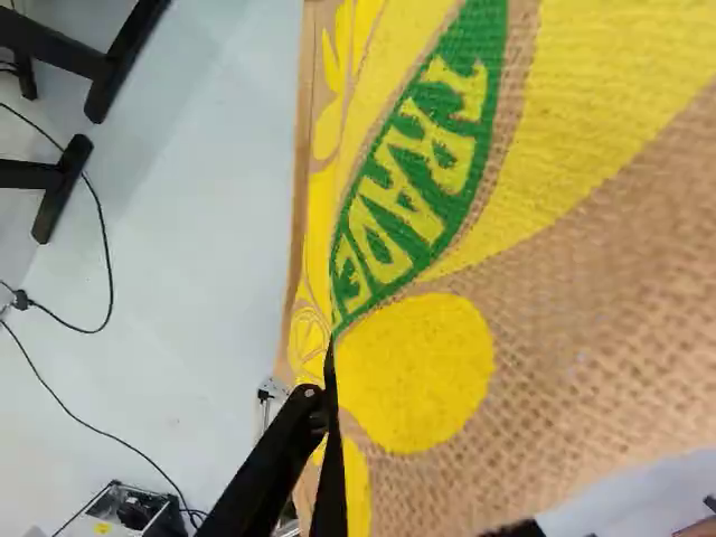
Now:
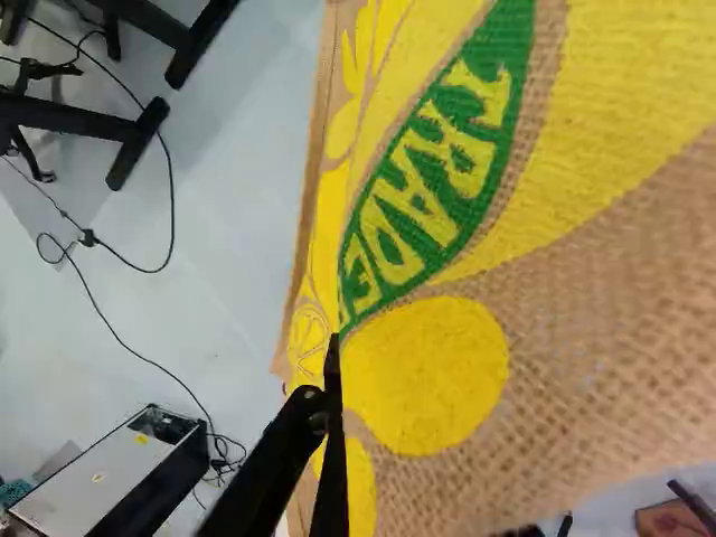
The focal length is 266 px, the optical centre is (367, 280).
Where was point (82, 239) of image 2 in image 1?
[14, 302]
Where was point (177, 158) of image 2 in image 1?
[107, 200]
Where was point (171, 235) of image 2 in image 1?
[110, 287]
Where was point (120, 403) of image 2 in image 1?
[80, 482]
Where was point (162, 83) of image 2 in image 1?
[82, 118]
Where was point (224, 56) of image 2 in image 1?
[147, 81]
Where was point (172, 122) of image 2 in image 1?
[98, 160]
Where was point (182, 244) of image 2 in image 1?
[123, 296]
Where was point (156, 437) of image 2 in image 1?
[120, 522]
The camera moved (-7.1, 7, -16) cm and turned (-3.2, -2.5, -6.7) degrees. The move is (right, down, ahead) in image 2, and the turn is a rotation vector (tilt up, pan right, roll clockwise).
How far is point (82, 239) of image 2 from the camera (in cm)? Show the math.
Same point in image 1: (14, 302)
Lens distortion: too large to triangulate
Estimated depth ≈ 151.8 cm
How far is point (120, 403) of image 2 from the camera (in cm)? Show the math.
Same point in image 1: (80, 482)
Lens distortion: too large to triangulate
Estimated depth ≈ 183.0 cm
